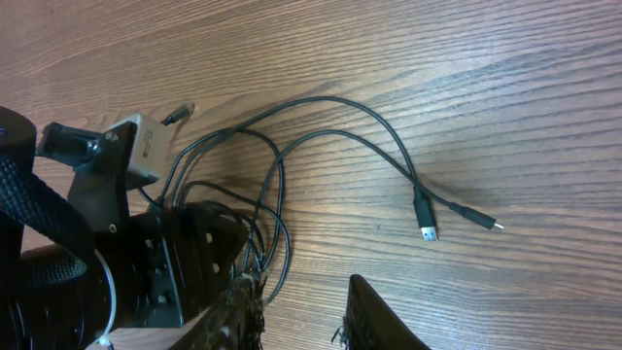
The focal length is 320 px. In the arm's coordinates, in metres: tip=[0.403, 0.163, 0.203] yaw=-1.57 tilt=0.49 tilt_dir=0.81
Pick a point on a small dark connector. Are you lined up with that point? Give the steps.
Small dark connector: pixel (476, 217)
Going straight down, the gripper lands at: (393, 191)
Offset right in the picture ~ 0.068 m
Offset up in the picture ~ -0.016 m
Picture right, in the arm's axes = (cos(yaw), sin(yaw)) = (cos(-1.57), sin(-1.57)) = (0.001, -1.000)
Picture up, in the arm's axes = (-sin(yaw), cos(yaw)) = (1.000, 0.001)
Move = offset right * picture right + offset up * picture up = 0.068 * (0.001, -1.000) + (-0.016) * (1.000, 0.001) = (-0.016, -0.068) m
Target = tip + move = (0.403, 0.163) + (-0.016, -0.068) = (0.387, 0.095) m
Length of the move = sqrt((-0.016)**2 + (-0.068)**2) = 0.070 m
Lined up (within 0.02 m)? 0.070 >= 0.02, so no
